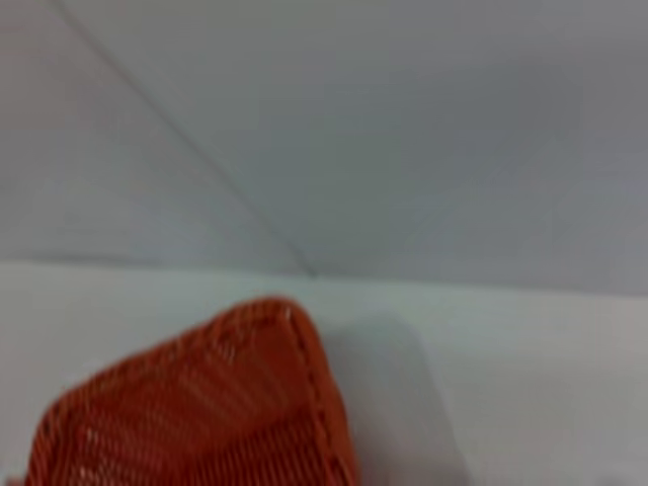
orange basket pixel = 203,404
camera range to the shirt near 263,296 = can't see any shirt
